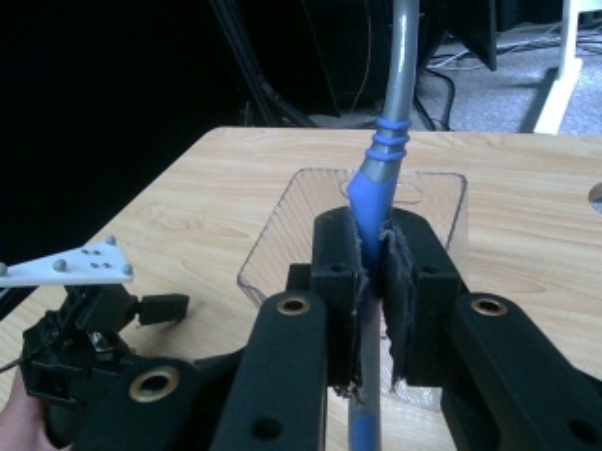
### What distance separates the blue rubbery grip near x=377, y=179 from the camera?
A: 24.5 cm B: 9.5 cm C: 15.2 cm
B: 9.5 cm

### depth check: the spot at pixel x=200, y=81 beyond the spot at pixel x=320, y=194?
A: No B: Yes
B: Yes

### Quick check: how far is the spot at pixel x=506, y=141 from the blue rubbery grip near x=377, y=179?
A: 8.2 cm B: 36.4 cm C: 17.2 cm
B: 36.4 cm

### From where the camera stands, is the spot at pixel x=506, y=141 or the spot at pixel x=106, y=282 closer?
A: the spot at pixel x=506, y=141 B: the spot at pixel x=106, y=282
B: the spot at pixel x=106, y=282

